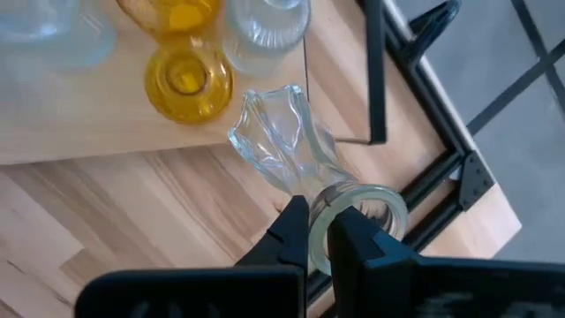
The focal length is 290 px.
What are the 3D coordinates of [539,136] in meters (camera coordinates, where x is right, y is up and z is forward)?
(1.393, 0.126, 1.575)

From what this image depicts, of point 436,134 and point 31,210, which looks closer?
point 31,210

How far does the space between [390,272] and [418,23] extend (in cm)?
38.6

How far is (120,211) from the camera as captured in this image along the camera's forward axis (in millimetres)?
304

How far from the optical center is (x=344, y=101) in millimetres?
353

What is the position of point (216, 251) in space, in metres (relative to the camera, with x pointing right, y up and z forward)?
(-0.083, -0.107, 0.333)

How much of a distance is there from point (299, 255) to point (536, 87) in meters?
2.024

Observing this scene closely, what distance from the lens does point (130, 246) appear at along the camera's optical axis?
30.9cm

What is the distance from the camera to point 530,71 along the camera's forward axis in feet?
4.945

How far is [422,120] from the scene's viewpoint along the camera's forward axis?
382 millimetres

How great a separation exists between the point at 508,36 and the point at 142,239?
185.9cm

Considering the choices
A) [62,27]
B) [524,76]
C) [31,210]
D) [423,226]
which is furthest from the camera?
[524,76]

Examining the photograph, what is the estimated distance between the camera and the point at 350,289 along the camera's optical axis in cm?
6.7

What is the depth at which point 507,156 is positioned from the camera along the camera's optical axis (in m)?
1.532

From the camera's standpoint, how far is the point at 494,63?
1447 mm

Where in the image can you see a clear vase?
(291, 140)

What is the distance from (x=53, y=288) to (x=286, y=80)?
0.322m

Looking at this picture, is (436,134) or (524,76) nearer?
(436,134)
